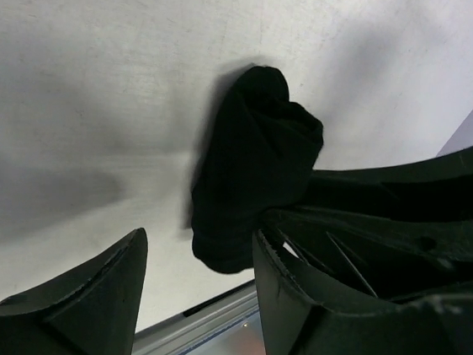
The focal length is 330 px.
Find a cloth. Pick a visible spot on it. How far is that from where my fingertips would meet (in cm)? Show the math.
Where the fingertips would meet: pixel (200, 235), depth ≈ 14.9 cm
Cloth: pixel (265, 146), depth ≈ 14.7 cm
Forward = object depth - fingertip depth = 14.7 - 14.9 = -0.2 cm
Right of the fingertips ≈ 2.9 cm
Down from the fingertips ≈ -3.9 cm
Distance = √(forward² + right² + down²) = √((-0.2)² + 2.9² + (-3.9)²) = 4.9 cm
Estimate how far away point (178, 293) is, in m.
0.275
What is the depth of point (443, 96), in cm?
42.2
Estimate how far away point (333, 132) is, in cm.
27.5
